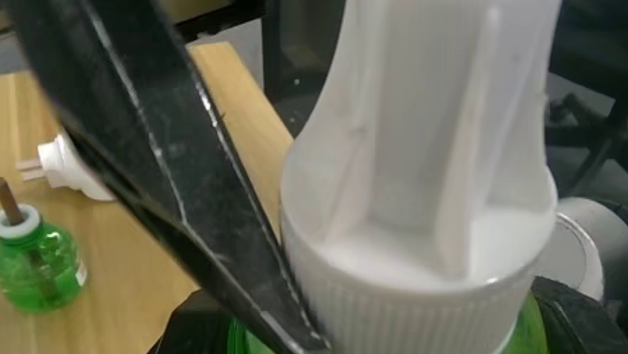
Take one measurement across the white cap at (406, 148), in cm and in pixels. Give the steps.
True size ≈ 2.6 cm
Edges: (292, 145), (543, 153)
Size in pixels = sqrt((543 - 292)^2 + (153 - 145)^2) = 251 px
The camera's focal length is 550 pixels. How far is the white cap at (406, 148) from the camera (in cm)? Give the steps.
Depth = focal length * true size / size in pixels = 550 * 2.6 / 251 = 5.7 cm
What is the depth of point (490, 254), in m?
0.054
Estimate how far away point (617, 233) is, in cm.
30.8
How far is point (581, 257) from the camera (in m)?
0.308
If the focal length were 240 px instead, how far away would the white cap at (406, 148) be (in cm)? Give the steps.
Depth = focal length * true size / size in pixels = 240 * 2.6 / 251 = 2.5 cm
